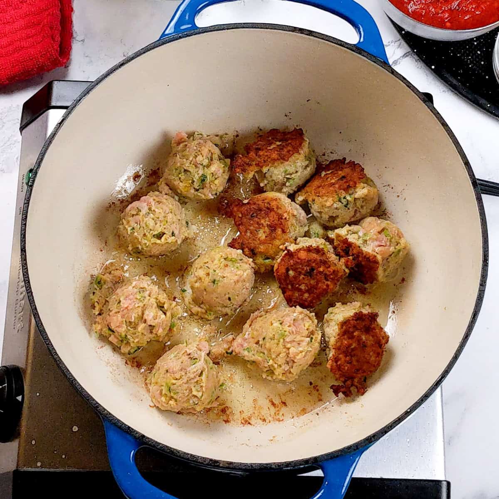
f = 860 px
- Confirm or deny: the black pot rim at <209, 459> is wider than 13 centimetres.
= Yes
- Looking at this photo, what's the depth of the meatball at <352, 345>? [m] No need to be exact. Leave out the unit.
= 0.50
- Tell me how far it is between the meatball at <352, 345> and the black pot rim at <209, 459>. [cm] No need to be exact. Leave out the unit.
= 11
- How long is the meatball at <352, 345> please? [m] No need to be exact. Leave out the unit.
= 0.05
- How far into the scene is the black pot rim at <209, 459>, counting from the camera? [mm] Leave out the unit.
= 448
